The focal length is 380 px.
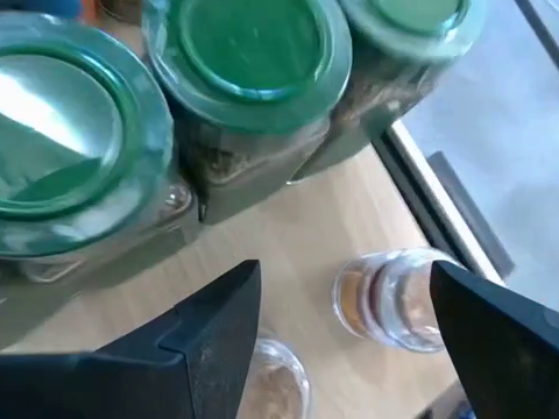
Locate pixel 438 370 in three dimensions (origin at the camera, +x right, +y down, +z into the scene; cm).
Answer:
(8.2, 8.3, 18.7)

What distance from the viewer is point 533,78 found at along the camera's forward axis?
136.1 centimetres

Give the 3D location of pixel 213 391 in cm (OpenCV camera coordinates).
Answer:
(-1.2, 3.4, 7.1)

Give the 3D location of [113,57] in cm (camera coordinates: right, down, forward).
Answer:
(-3.3, -3.0, 7.8)

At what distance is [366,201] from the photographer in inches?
7.68

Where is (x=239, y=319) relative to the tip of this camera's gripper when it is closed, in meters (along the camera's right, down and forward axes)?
(-0.029, 0.005, -0.023)

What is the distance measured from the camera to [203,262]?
0.173 m

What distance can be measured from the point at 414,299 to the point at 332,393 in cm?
7.5

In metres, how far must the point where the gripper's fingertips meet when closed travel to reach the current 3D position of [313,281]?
0.075

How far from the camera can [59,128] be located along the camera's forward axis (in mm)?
74

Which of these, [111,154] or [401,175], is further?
[401,175]

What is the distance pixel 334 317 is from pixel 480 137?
1.293 metres

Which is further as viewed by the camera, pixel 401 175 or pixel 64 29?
pixel 401 175

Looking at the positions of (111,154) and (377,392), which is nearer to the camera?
(111,154)

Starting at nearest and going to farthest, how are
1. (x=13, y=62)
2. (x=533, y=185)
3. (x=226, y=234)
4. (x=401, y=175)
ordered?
(x=13, y=62), (x=226, y=234), (x=401, y=175), (x=533, y=185)

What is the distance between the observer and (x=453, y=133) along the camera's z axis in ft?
4.001

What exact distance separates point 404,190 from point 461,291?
0.486 ft

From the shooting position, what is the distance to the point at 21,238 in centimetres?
7.3

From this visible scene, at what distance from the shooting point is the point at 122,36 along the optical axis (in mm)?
185

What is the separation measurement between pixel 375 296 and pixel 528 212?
4.485 feet

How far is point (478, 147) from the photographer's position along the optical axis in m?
1.235

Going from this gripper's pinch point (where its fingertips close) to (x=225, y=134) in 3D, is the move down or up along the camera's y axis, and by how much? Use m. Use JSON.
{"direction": "up", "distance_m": 0.037}

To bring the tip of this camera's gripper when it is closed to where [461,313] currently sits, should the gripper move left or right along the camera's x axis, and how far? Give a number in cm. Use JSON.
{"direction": "right", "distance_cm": 2.2}

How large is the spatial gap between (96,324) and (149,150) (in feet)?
0.361

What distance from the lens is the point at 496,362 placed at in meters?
0.070

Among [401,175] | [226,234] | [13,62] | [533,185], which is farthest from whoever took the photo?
[533,185]

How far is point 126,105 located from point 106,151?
1.0 cm
